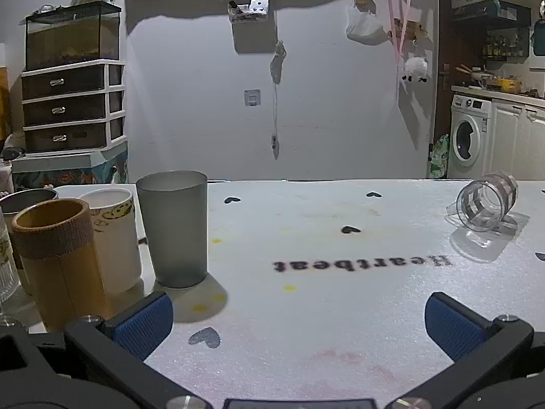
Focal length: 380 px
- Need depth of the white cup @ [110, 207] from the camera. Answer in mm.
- 323 mm
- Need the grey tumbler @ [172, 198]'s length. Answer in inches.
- 4.8 in
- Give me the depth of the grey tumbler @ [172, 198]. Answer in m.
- 0.346 m
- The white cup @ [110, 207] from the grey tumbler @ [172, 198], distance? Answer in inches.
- 2.4 in
